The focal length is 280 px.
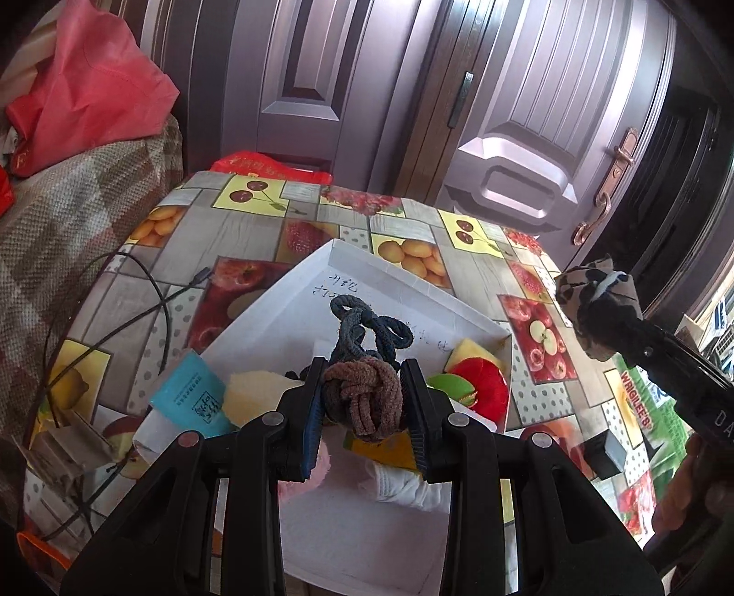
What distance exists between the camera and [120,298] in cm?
23.3

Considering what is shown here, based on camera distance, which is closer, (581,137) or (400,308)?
(400,308)

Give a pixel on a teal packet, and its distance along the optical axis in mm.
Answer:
(195, 399), 156 mm

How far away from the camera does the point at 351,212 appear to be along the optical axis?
18.05 inches

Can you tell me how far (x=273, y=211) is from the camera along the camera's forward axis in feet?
1.340

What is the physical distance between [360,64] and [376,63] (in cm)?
3.9

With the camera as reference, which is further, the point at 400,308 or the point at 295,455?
the point at 400,308

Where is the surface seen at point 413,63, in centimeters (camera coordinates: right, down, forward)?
(11.4, -54.6, 47.2)

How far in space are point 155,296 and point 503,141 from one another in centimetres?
86.5

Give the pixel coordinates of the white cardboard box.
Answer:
[367,271]

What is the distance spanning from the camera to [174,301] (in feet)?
0.854

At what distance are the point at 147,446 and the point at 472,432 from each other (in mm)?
212

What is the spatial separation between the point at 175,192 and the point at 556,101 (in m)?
0.965

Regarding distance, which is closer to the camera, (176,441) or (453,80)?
(176,441)

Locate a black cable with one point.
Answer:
(162, 301)

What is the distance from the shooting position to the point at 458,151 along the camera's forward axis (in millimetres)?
674

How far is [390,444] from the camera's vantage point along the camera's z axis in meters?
0.177

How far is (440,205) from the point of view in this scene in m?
0.799

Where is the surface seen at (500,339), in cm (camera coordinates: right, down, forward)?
(16.3, 4.6, 30.8)

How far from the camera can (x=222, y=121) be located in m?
0.585

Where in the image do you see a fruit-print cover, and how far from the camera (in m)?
(257,229), 0.370 m
